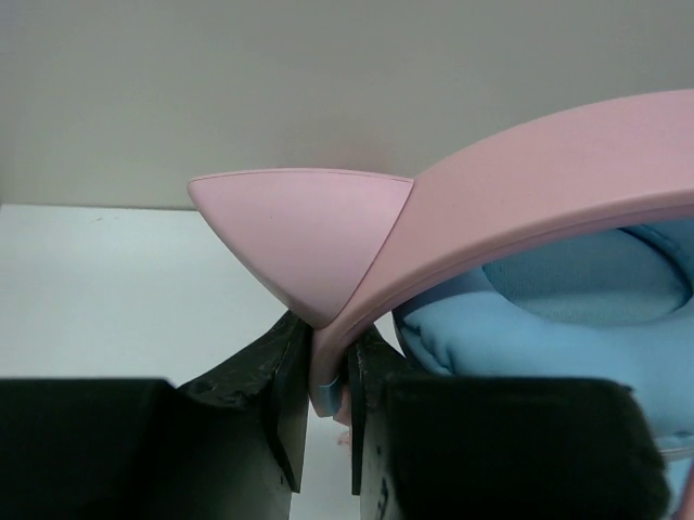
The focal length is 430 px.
- How far away from the viewer does point (113,145) sit in metres? Just the number.
= 0.571
- How far away from the viewer does point (178,139) sit in metres? Just the number.
= 0.583
- How far away from the viewer does point (473,191) sit in metres? Just the number.
= 0.079
- How far away from the viewer does point (166,371) sit in metres? Just the number.
= 0.588
- How far away from the viewer does point (644,143) sit in metres? Just the number.
= 0.068
- How far away from the viewer does point (431,62) sit in metres? Just the number.
= 0.547
- How far is point (431,62) to point (113,145) in metres? Just the number.
= 0.437
- Distance of point (225,200) from the lens in metres? Just the number.
= 0.094
